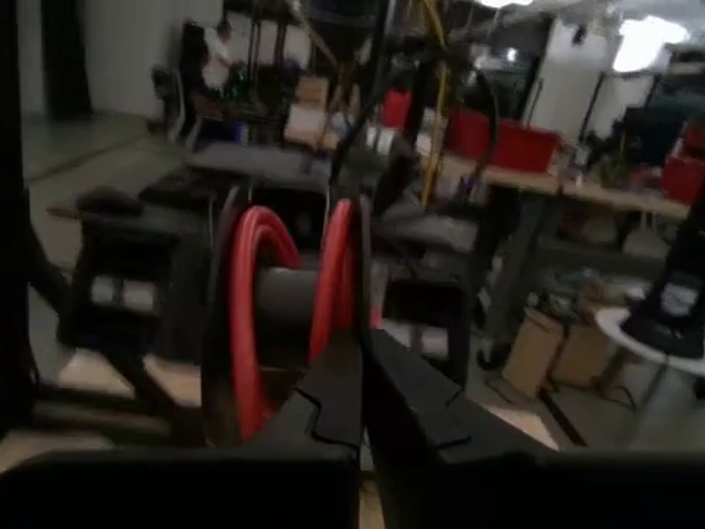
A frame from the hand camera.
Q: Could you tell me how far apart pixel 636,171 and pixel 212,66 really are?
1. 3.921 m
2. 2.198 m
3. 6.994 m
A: 1. 3.921 m
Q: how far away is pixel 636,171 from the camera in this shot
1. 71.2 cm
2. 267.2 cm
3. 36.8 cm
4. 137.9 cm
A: 2. 267.2 cm
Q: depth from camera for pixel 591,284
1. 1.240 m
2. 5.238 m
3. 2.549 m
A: 3. 2.549 m
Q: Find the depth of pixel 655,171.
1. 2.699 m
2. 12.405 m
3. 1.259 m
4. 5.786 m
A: 1. 2.699 m
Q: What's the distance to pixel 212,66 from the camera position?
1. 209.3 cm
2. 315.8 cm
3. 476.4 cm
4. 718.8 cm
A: 3. 476.4 cm
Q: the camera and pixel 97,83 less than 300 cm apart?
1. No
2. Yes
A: 1. No
